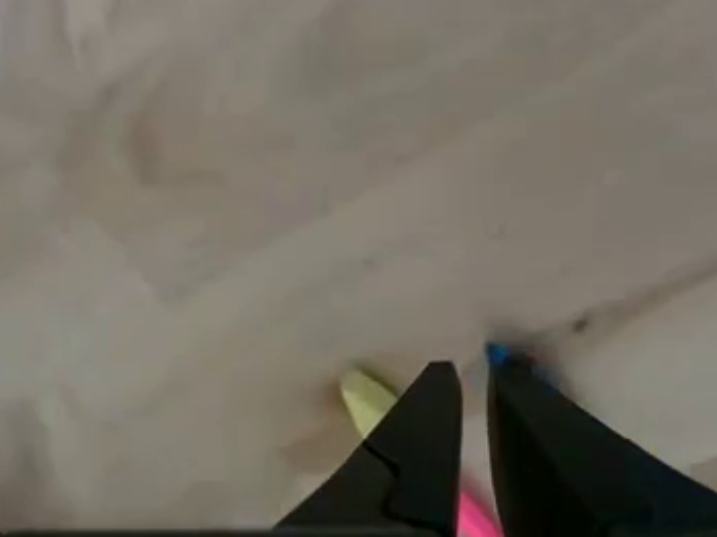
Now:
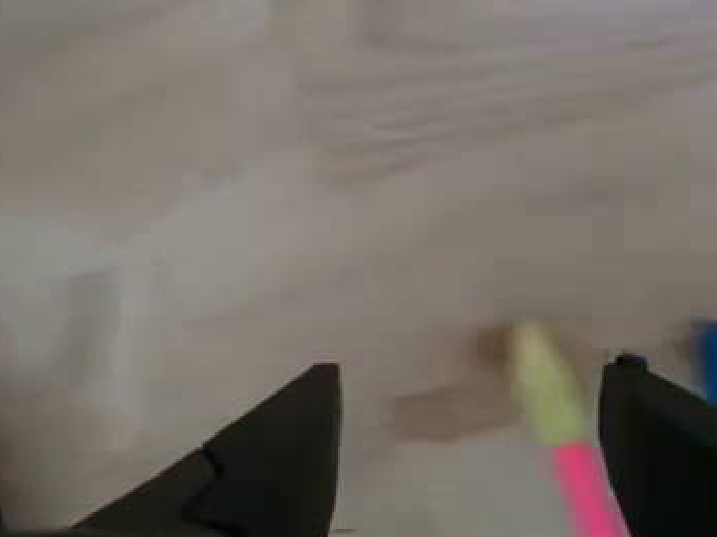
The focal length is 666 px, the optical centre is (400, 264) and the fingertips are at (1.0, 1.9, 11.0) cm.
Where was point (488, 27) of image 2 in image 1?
[238, 146]
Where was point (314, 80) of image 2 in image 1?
[119, 224]
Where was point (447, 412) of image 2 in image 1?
[321, 450]
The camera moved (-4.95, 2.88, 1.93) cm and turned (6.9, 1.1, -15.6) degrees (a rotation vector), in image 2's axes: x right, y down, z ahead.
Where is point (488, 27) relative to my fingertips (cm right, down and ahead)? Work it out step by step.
Match in image 1: (238, 146)
Lens distortion: small
Without the rotation = (238, 146) rotated by (-6.9, -1.1, 15.6) degrees = (254, 186)
Shift in x = 254 - 488 = -234 px
Pixels from centre = 254 - 400 = -146 px
Depth = (focal length * move right - pixels from centre * move ahead) / shift = (666 * (-4.95) - (-146) * 1.93) / (-234) = (-3296.7 - (-281.78)) / (-234) = -3014.92 / (-234) = 12.9 cm
Right of the camera = (x - centre x) * depth / focal length = (488 - 400) * 12.9 / 666 = 1.7 cm
Down from the camera = (y - centre y) * depth / focal length = (27 - 264) * 12.9 / 666 = -4.6 cm
Offset = (right, down, depth) - fingertips = (1.7, -4.6, 12.9) - (1.0, 1.9, 11.0) = (0.7, -6.5, 1.9) cm
Would the fingertips close on that exact spot? no
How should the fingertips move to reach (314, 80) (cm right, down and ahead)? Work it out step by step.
Match in image 1: (119, 224)
Lens distortion: small
Without the rotation = (119, 224) rotated by (-6.9, -1.1, 15.6) degrees = (116, 227)
Shift in x = 116 - 314 = -198 px
Pixels from centre = 116 - 400 = -284 px
Depth = (focal length * move right - pixels from centre * move ahead) / shift = (666 * (-4.95) - (-284) * 1.93) / (-198) = (-3296.7 - (-548.12)) / (-198) = -2748.58 / (-198) = 13.9 cm
Right of the camera = (x - centre x) * depth / focal length = (314 - 400) * 13.9 / 666 = -1.8 cm
Down from the camera = (y - centre y) * depth / focal length = (80 - 264) * 13.9 / 666 = -3.8 cm
Offset = (right, down, depth) - fingertips = (-1.8, -3.8, 13.9) - (1.0, 1.9, 11.0) = (-2.8, -5.7, 2.9) cm
Would the fingertips close on that exact spot? no
